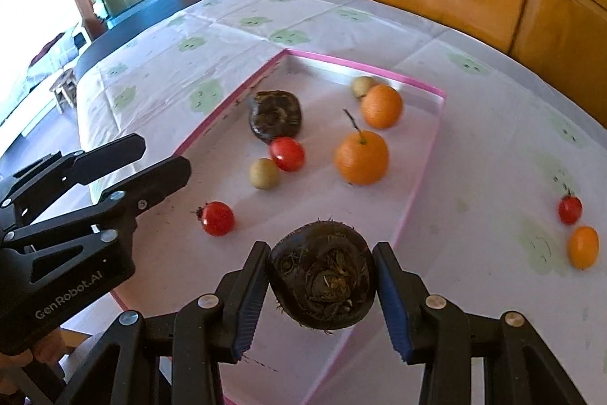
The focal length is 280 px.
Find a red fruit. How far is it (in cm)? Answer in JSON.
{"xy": [285, 151], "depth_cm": 21.3}
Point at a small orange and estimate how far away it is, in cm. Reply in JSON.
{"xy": [380, 107], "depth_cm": 22.5}
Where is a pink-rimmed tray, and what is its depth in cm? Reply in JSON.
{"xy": [180, 264], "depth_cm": 18.6}
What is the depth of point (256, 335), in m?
0.157
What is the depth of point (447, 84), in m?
0.292
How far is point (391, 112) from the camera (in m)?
0.226
